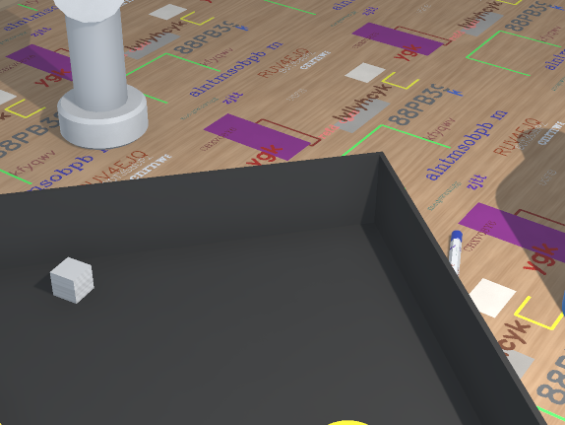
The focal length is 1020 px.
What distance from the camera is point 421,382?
2.477ft

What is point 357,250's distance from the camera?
0.891m

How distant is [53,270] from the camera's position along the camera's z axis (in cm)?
82.5

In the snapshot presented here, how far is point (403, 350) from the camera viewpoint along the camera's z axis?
78.4cm

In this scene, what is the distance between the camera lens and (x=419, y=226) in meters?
0.803

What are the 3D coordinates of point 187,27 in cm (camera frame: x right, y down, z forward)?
(-12.0, -23.3, 128.6)

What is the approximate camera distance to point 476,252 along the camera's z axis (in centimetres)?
89.5

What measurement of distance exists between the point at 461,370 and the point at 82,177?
1.423 ft

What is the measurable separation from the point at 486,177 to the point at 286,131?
21.5cm

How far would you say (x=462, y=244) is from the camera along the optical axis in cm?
90.6

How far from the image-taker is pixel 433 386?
2.466 feet

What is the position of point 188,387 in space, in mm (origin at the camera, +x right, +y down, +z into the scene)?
(-69, 129, 749)

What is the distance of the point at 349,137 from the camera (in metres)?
1.061

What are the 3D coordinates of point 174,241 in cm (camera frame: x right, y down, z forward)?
(-9.4, 2.5, 88.9)

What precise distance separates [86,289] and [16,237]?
0.249 ft
